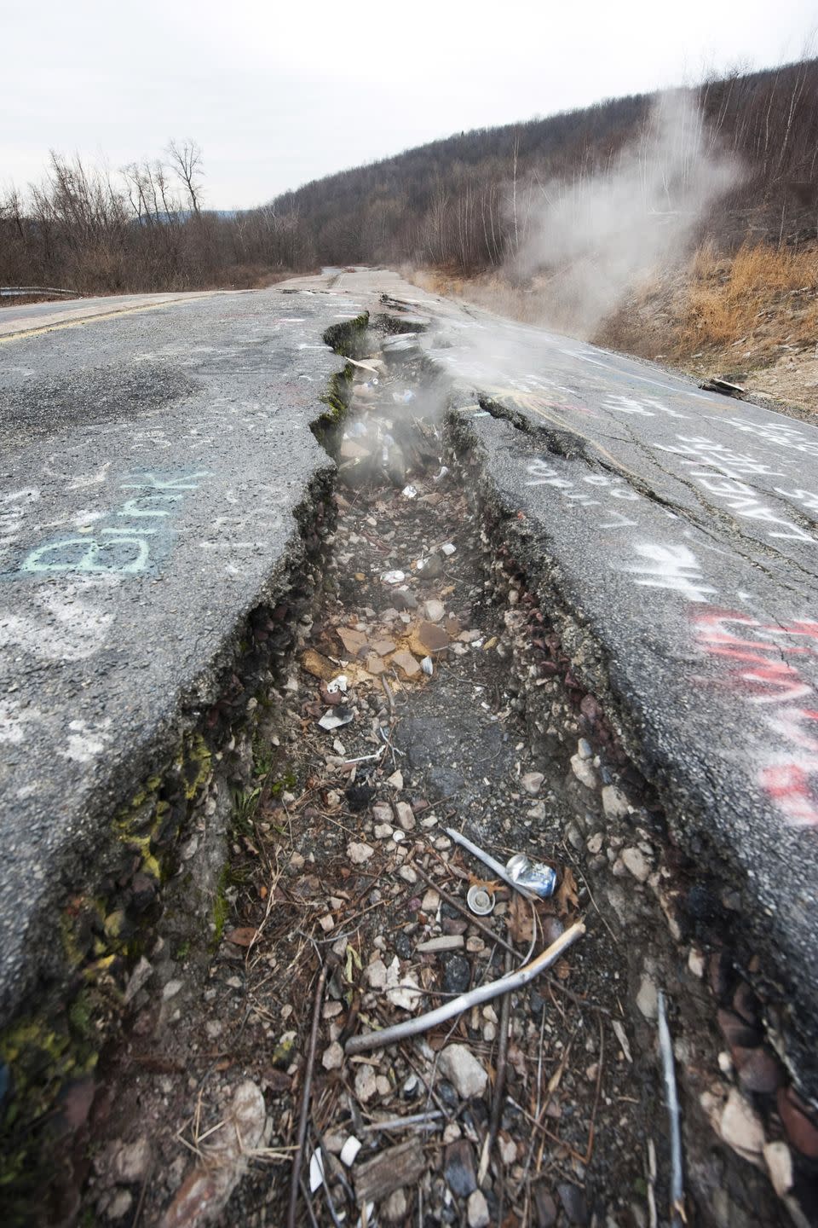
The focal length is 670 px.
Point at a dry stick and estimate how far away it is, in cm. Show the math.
Pixel: (468, 998)
Edges: (349, 1054), (583, 934)
Apparent size = √((583 - 349)² + (1054 - 934)²) = 263 px
True size ≈ 45.0 cm
Depth = focal length × true size / apparent size = 670 × 45.0 / 263 = 114.6 cm
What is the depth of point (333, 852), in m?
1.396
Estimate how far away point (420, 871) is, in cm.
136.1
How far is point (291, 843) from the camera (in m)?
1.396
